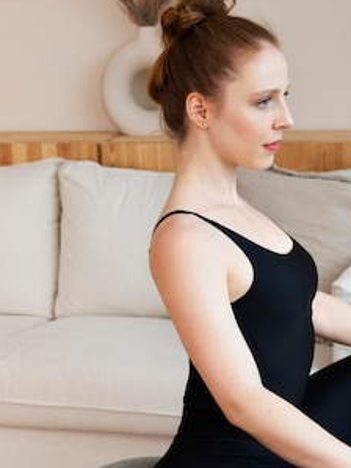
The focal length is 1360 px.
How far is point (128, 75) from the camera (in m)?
3.96
